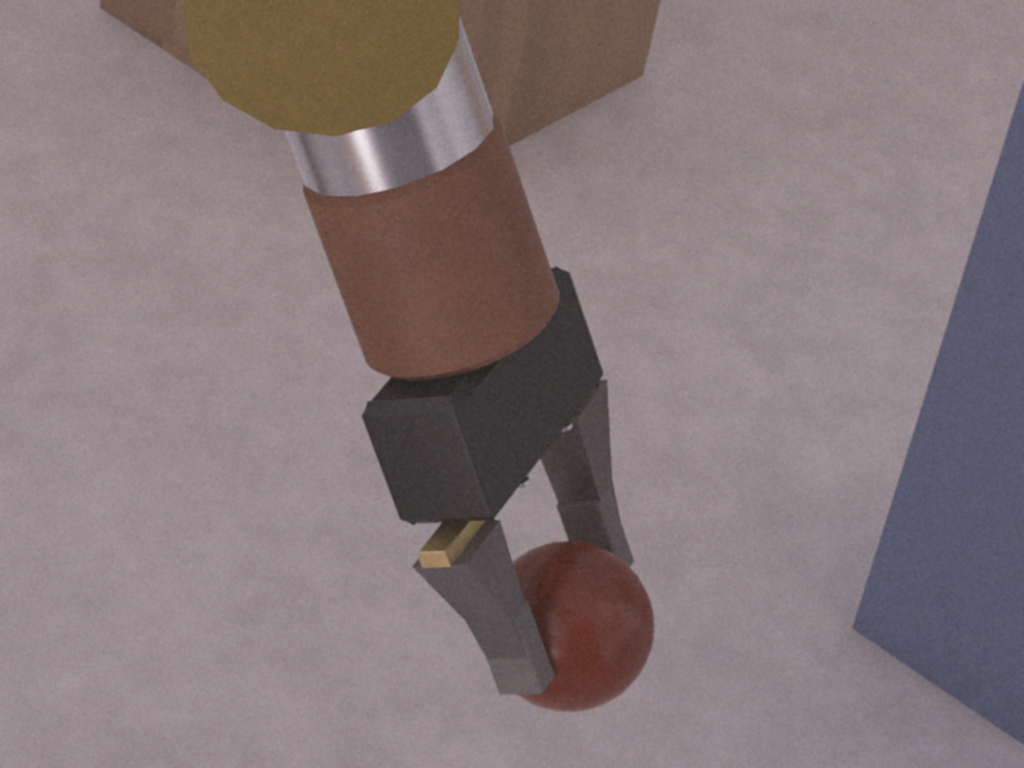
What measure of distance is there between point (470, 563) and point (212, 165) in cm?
252.1

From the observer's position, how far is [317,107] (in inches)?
40.28

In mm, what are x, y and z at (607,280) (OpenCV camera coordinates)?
(97, -106, 3519)

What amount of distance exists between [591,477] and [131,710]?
182.9 centimetres

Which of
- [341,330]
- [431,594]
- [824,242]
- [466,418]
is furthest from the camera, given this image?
[824,242]

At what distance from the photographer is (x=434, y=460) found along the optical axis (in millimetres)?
1068

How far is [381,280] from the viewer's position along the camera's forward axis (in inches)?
41.54

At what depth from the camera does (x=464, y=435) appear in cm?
105.9

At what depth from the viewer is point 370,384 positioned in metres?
3.32

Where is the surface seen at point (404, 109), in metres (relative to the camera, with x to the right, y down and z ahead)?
(-0.032, -0.082, 1.024)

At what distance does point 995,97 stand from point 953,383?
3.369 feet

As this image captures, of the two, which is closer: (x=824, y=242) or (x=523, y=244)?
(x=523, y=244)

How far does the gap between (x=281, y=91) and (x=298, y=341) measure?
2.34 meters

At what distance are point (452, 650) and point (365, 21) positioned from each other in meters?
2.07

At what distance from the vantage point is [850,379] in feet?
11.35

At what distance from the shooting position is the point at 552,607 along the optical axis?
1.11 meters

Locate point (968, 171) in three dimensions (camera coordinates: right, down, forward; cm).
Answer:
(50.2, -23.4, 379.1)

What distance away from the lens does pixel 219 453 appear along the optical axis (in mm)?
3205

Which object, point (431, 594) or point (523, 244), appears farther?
point (431, 594)

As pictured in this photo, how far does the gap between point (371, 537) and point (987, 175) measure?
98.6 centimetres

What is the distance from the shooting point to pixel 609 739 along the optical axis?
299.5cm

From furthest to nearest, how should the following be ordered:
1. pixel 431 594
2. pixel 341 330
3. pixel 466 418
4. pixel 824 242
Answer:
pixel 824 242 > pixel 341 330 > pixel 431 594 > pixel 466 418

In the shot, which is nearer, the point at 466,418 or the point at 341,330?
the point at 466,418
